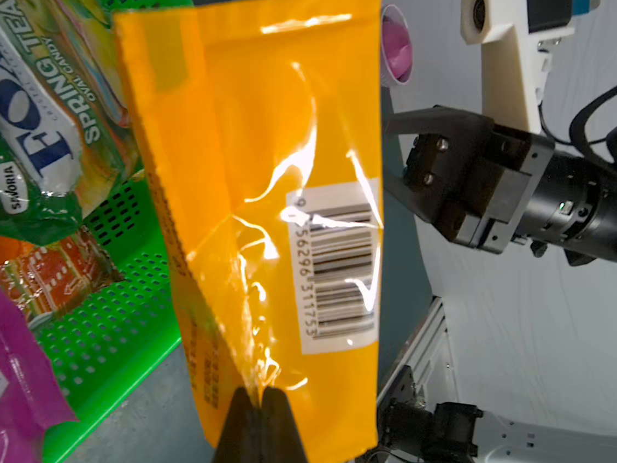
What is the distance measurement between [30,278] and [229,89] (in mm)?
202

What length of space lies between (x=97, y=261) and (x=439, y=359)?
77.5 centimetres

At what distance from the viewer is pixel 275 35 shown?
0.232 feet

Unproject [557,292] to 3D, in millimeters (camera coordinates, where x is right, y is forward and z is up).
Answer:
(442, 735, -99)

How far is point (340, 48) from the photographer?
76 millimetres

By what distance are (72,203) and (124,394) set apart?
10.2 centimetres

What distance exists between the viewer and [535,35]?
0.199 m

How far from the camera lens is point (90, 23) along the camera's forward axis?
197 mm

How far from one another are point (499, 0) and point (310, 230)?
7.13 inches

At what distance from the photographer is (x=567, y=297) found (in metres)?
0.731

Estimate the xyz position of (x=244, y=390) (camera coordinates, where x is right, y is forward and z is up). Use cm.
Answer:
(-1.5, 8.5, -3.4)

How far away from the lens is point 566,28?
198 millimetres

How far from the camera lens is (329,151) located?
3.24 inches

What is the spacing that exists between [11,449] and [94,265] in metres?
0.113

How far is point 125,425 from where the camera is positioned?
0.290 meters

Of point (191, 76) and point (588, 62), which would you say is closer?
point (191, 76)

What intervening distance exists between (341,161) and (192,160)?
1.30 inches

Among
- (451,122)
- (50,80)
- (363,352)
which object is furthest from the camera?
(451,122)

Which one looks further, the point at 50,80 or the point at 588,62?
the point at 588,62

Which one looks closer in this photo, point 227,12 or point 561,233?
point 227,12

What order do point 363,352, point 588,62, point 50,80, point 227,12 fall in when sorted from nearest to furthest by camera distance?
point 227,12
point 363,352
point 50,80
point 588,62

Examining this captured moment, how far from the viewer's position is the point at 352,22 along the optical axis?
0.244ft

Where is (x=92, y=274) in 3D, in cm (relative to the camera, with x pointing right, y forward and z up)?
(-14.5, 23.1, -2.7)
